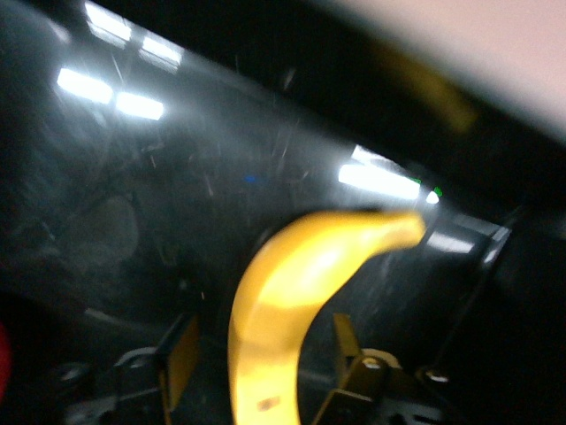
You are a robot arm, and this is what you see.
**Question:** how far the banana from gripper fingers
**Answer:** ~56 millimetres

